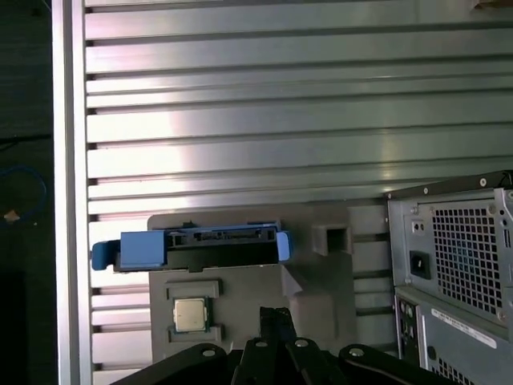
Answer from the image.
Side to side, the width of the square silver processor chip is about 3 cm.
